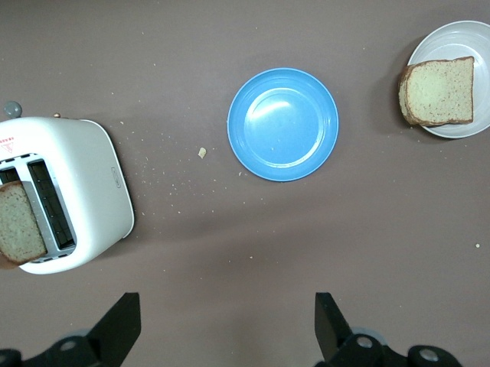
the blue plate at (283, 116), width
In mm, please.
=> About 197 mm, judging by the image.
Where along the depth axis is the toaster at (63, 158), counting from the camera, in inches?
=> It's about 15.8 in away.
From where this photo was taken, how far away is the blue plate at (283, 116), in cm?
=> Approximately 53.7 cm.
